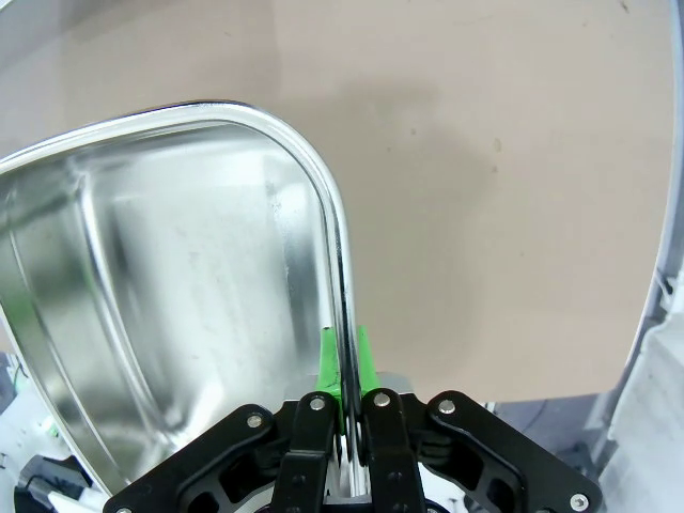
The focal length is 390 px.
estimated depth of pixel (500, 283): 36.3 cm
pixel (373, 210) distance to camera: 34.7 cm
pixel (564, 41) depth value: 27.6 cm
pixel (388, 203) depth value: 34.4 cm
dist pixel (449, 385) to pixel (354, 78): 33.0 cm
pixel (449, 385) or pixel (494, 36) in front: pixel (494, 36)
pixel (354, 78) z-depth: 30.8 cm
